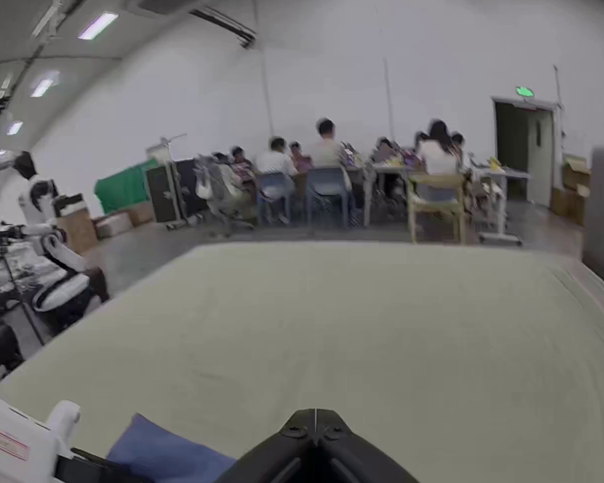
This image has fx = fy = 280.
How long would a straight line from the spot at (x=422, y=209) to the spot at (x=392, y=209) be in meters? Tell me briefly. About 1.70 m, straight-line.
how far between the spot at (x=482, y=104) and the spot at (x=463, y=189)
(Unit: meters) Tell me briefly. Roughly 2.90 m.
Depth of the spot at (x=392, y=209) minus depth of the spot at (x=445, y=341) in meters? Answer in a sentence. The spot at (x=392, y=209) is 3.79 m farther back.
